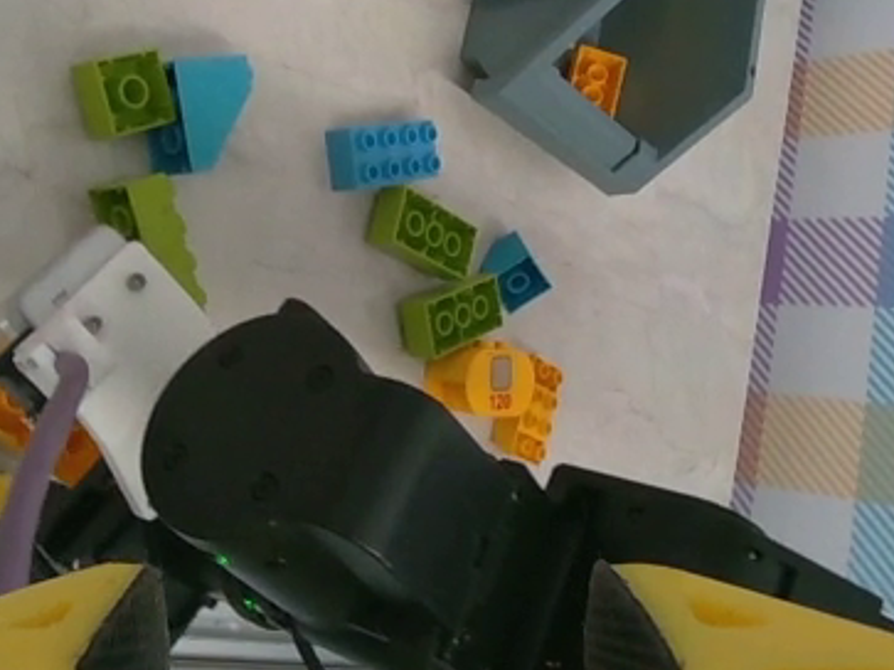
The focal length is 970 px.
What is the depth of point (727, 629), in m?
0.073
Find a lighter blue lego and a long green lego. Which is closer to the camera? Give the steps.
Lighter blue lego: at (213, 89), depth ≈ 40.9 cm
Long green lego: at (414, 230), depth ≈ 51.9 cm
Compare the depths: 40.9 < 51.9
Closer: lighter blue lego
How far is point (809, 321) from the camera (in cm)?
91.3
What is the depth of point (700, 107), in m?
0.601
